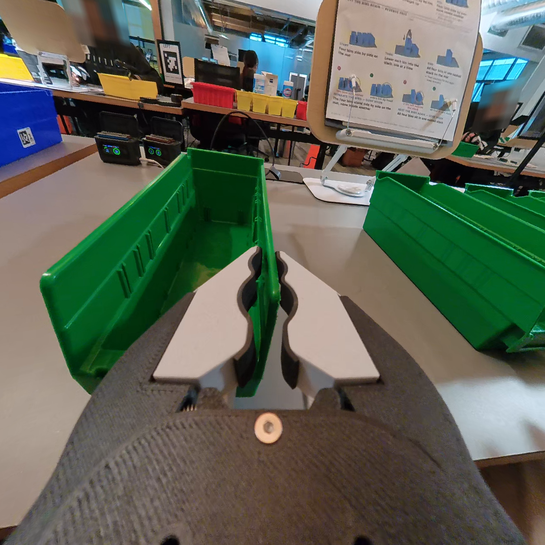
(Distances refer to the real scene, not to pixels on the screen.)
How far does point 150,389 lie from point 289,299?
59mm

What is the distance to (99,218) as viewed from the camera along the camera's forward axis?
1.080 feet

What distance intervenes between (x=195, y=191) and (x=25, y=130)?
41.7 centimetres

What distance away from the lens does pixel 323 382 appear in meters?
0.07

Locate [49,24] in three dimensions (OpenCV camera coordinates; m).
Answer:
(-1.180, -1.312, 1.208)

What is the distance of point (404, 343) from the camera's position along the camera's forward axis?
0.23m

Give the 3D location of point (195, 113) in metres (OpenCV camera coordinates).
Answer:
(-0.562, -1.160, 1.673)

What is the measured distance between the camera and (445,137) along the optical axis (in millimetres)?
469

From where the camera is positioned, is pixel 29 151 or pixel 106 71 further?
pixel 106 71

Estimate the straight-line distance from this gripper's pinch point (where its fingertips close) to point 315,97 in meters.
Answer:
0.41

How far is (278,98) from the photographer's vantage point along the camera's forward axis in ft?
5.05

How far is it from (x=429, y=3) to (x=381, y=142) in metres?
0.25

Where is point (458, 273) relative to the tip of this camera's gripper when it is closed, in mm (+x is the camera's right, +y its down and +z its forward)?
(206, 15, 100)

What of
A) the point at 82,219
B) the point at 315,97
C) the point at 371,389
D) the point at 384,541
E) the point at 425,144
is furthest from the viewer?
the point at 425,144

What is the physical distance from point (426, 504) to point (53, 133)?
80.4 centimetres

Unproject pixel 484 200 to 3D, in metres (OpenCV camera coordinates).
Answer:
(0.354, -0.120, 0.382)

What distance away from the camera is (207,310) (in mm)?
87

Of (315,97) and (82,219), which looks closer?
(82,219)

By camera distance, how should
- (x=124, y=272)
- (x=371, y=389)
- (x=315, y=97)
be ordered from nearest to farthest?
1. (x=371, y=389)
2. (x=124, y=272)
3. (x=315, y=97)

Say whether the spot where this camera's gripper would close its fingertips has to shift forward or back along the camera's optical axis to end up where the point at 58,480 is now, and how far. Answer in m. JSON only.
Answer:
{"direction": "back", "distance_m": 0.107}

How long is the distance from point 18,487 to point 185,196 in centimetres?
26.5

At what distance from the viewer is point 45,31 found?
122.9 cm

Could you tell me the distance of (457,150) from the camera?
2.17 meters

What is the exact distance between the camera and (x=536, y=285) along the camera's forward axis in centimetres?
18.6

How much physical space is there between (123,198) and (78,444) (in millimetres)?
430

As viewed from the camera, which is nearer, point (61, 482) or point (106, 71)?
point (61, 482)

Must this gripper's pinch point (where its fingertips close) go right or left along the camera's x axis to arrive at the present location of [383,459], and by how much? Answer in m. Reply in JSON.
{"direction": "right", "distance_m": 0.022}
